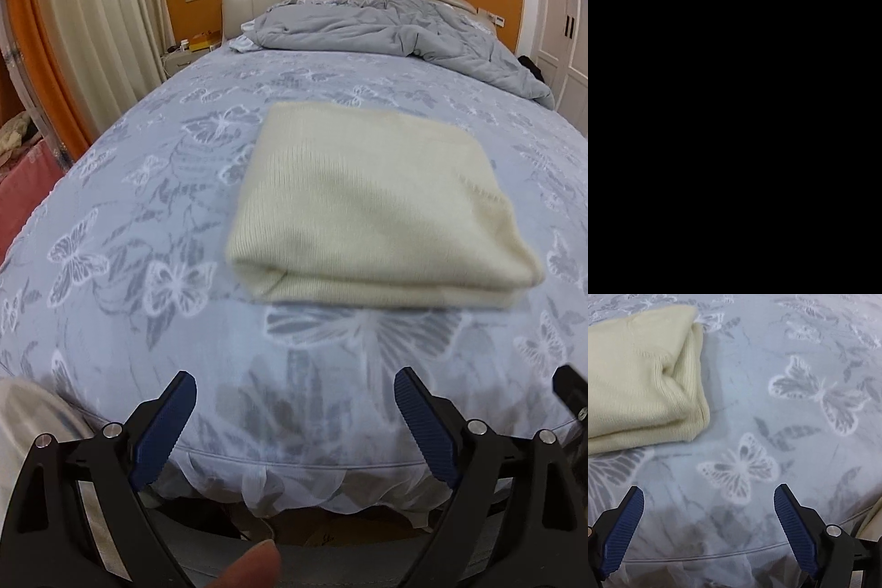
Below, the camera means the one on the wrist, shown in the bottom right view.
The garment @ (616, 384) is how far from the camera? Answer in m. Roughly is fine. 0.18 m.
Please tell me the depth of pixel (716, 439) as seen from the camera. Answer in m. Roughly is fine. 0.22 m.
How far is pixel (814, 406) from me, looking through this camera? Answer in m. Roughly is fine. 0.24 m.
What's the distance to pixel (604, 459) from the camera position? Answer in m. Roughly is fine. 0.20 m.
